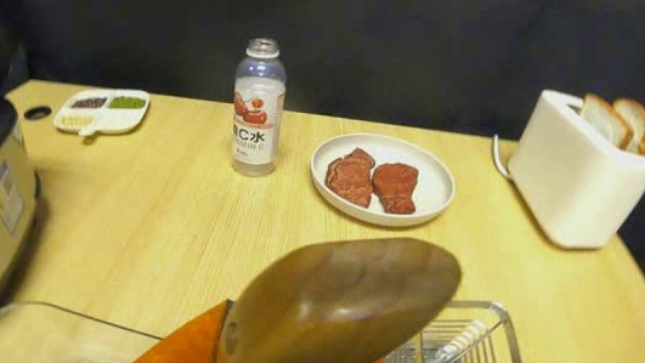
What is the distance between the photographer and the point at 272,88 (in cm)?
44.8

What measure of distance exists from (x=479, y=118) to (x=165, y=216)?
1.989 feet

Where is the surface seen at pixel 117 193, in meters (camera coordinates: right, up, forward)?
(-0.254, -0.023, 0.440)

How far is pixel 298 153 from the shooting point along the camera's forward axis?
583 mm

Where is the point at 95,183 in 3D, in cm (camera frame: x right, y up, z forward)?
(-29.1, -1.1, 44.5)

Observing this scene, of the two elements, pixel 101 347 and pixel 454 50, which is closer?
pixel 101 347

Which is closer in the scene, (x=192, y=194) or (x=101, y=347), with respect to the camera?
(x=101, y=347)

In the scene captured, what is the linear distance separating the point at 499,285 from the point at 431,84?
44.2cm

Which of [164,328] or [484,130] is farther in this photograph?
[484,130]

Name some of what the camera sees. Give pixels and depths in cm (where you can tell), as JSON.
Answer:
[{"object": "wooden spoon", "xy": [334, 319]}, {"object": "bottle", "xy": [260, 108], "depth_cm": 45.5}]

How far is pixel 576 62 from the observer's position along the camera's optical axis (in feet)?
2.080

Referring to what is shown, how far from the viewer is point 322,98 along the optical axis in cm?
71.3

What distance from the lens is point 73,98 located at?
60.1 centimetres

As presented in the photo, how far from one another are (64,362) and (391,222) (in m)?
0.375

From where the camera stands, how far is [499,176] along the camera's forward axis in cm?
59.2

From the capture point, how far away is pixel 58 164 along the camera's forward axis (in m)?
0.463

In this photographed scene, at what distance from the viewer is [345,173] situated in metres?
0.522

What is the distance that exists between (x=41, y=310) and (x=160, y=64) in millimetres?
569
